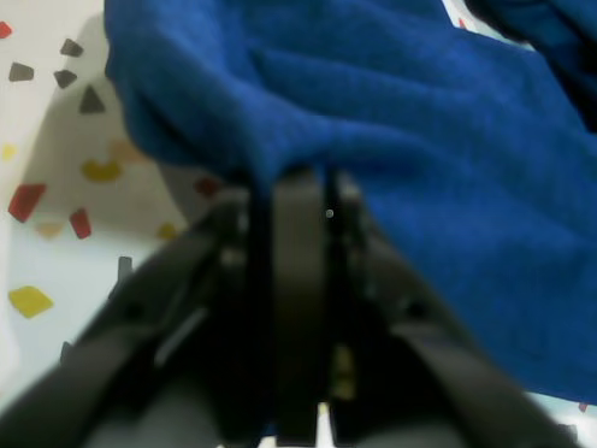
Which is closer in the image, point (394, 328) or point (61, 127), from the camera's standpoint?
point (394, 328)

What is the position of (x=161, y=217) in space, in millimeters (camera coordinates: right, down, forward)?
(-47, -2, 223)

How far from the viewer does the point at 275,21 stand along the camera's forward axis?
204mm

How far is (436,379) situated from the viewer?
7.4cm

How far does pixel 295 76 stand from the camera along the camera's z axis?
20.1 centimetres

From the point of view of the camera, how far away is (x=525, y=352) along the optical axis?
0.22 m

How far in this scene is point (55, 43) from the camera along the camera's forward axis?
221mm

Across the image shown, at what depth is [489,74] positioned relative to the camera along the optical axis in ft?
0.79

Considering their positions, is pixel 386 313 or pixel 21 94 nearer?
pixel 386 313

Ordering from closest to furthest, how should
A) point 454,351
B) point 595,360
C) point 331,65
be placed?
point 454,351 → point 331,65 → point 595,360

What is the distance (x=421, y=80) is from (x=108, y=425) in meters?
0.18

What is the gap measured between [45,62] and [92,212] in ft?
0.17

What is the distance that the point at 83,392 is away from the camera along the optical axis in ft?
0.23

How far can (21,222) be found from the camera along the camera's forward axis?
0.21 metres

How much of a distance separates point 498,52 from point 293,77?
8.6 cm

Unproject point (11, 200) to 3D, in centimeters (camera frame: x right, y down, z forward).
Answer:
(-9.3, -0.8, 21.0)

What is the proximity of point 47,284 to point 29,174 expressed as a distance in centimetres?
3.7

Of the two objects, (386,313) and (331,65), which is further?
(331,65)

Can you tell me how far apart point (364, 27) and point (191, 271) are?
14.2 centimetres

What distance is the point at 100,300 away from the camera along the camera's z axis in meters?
0.21

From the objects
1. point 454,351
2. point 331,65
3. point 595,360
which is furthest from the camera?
point 595,360

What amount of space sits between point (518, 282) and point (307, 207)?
128 mm

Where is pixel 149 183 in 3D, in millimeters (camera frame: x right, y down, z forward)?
(-51, -14, 223)
